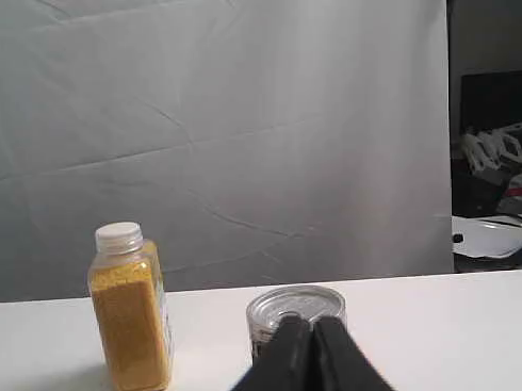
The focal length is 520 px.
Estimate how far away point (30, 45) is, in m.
0.971
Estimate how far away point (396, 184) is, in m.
0.970
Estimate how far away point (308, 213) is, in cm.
103.7
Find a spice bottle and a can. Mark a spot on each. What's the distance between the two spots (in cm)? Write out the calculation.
Spice bottle: at (130, 313), depth ≈ 48.5 cm
Can: at (284, 304), depth ≈ 40.5 cm
Gap across the image ≈ 14.6 cm
Depth gap = 48.5 - 40.5 = 8.0 cm
Distance = √(gap across the image² + depth gap²) = √(14.6² + 8.0²) = 16.6 cm
